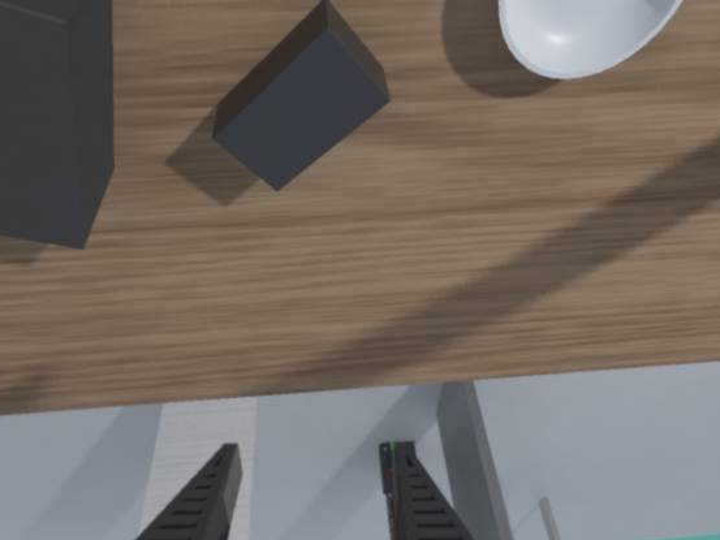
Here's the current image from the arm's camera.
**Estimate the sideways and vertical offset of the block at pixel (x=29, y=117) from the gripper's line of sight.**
I'd say 12.3 cm left and 6.7 cm up.

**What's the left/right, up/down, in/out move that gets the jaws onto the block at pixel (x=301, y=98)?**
Move 1.5 cm left, 6.8 cm up and 17.0 cm forward.

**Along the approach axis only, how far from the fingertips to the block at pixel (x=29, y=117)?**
12.3 cm along the approach axis.

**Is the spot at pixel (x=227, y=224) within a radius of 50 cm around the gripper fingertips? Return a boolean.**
True

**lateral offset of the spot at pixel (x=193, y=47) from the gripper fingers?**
Just about 7.2 cm left.

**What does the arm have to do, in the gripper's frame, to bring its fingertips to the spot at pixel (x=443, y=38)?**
Go 5.8 cm right, 9.2 cm up and 20.5 cm forward.

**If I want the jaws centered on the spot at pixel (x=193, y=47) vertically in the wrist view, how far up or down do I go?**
Estimate: 8.8 cm up.

